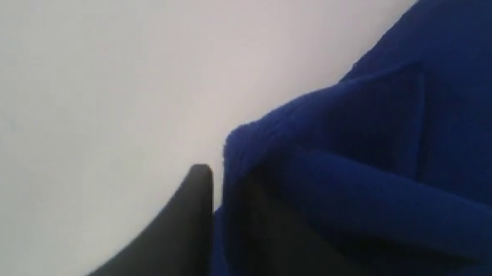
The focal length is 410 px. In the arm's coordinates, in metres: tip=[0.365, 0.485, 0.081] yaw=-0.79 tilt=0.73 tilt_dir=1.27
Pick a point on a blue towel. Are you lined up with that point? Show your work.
Blue towel: at (393, 156)
Where the gripper would land if it went straight down: (281, 199)
Offset right in the image: about 0.047 m
Offset up in the image: about 0.016 m
Image right, in the arm's axes = (cos(yaw), sin(yaw)) = (cos(-0.79), sin(-0.79)) = (0.704, -0.710)
Image up, in the arm's axes = (-sin(yaw), cos(yaw)) = (0.710, 0.704)
Move = offset right * image right + offset up * image up = 0.047 * (0.704, -0.710) + 0.016 * (0.710, 0.704) = (0.044, -0.022) m
New position = tip + move = (0.365, 0.485) + (0.044, -0.022) = (0.409, 0.463) m
Distance to move = sqrt(0.044^2 + (-0.022)^2) = 0.049 m
Lined up (within 0.02 m)? 0.049 >= 0.02, so no
